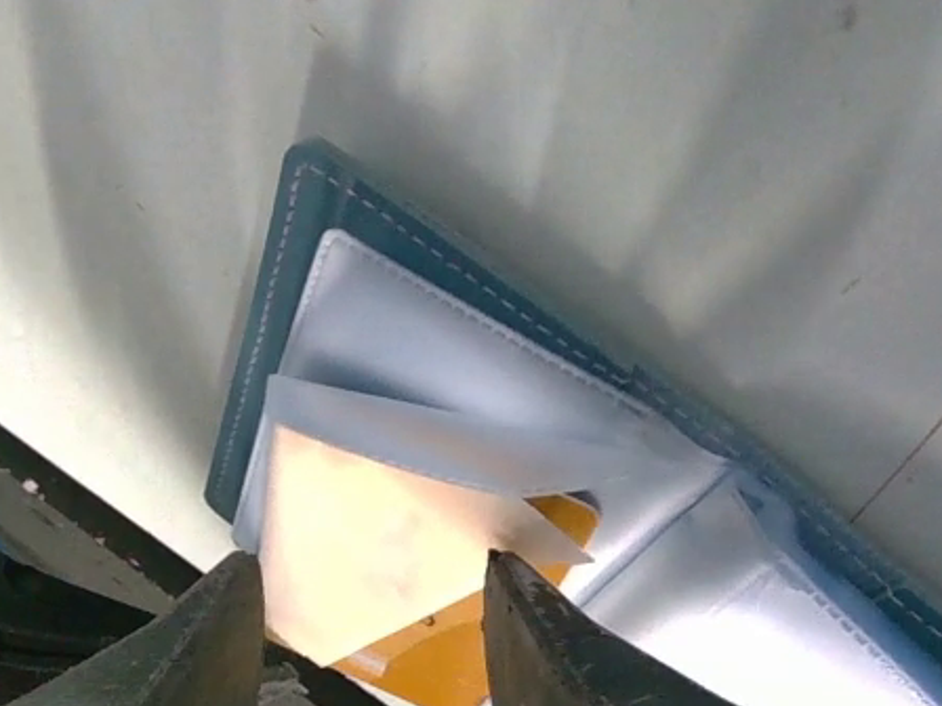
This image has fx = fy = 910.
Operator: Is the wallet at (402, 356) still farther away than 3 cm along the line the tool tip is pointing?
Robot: No.
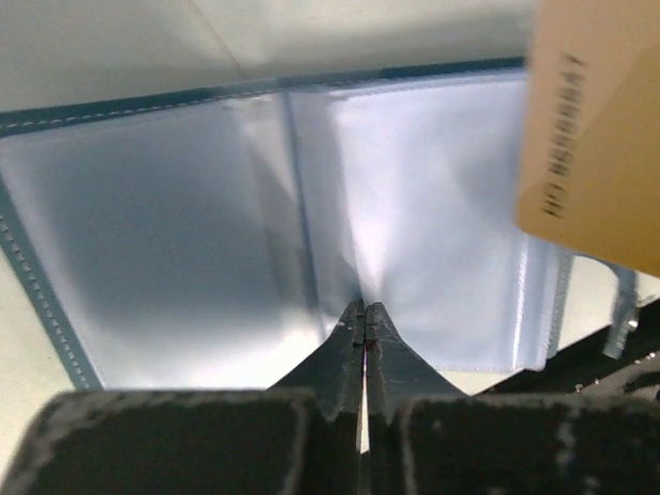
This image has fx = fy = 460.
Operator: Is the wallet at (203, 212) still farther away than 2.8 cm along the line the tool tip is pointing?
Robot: No.
